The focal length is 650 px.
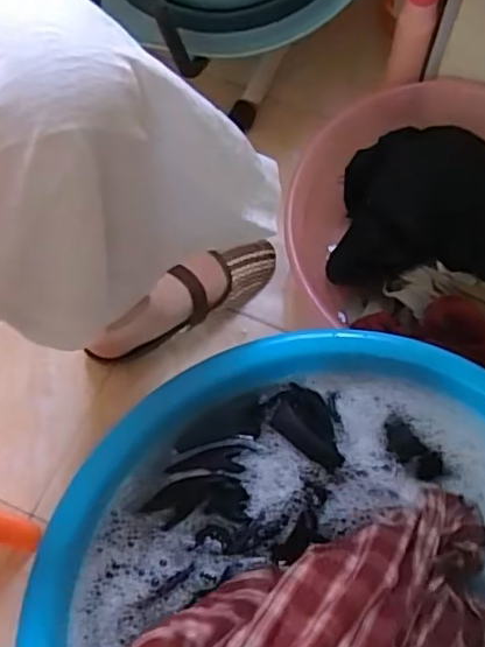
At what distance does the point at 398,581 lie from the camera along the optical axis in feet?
1.41

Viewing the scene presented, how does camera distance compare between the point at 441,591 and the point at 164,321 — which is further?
the point at 164,321

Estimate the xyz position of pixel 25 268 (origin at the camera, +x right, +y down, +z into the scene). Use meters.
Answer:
(-0.124, -0.032, 0.386)

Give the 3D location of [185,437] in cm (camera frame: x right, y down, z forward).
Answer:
(-4.9, 10.3, 59.0)

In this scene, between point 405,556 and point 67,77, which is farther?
point 405,556

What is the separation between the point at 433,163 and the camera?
75.1cm

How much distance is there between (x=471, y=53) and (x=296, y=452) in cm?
48.1

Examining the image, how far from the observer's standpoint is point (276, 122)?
884 mm

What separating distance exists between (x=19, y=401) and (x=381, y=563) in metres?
0.48

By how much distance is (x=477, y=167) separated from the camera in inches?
29.37

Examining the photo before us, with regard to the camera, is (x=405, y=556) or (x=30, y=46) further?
(x=405, y=556)

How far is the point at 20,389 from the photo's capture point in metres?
0.76

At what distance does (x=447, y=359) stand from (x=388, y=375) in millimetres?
55

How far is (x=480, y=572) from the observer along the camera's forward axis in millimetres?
552

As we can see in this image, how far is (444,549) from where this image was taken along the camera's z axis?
0.53m

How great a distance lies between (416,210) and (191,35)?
0.32 m

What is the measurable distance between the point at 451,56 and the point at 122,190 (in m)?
0.50

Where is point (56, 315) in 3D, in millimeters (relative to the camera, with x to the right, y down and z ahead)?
(-113, -5, 410)

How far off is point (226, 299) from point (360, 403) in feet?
0.73

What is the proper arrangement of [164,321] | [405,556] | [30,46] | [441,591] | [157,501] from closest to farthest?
[30,46], [405,556], [441,591], [157,501], [164,321]

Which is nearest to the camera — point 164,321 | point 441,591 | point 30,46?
point 30,46

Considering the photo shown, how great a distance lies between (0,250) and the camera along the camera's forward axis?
1.224 feet

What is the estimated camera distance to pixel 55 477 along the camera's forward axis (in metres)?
0.73
